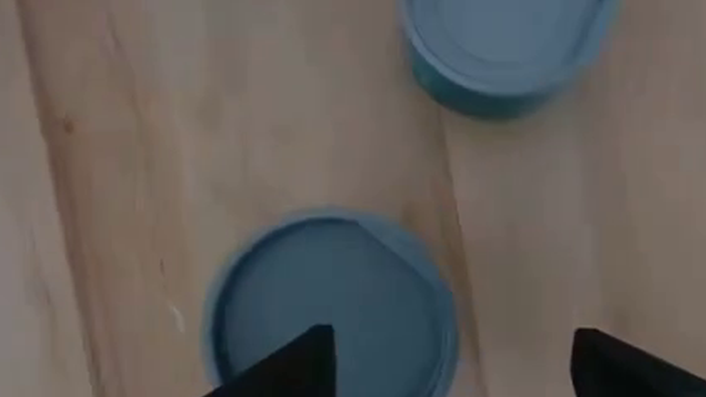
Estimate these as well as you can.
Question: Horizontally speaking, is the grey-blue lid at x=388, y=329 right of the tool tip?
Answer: nope

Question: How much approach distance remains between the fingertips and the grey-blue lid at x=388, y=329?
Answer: 2.7 centimeters ahead.

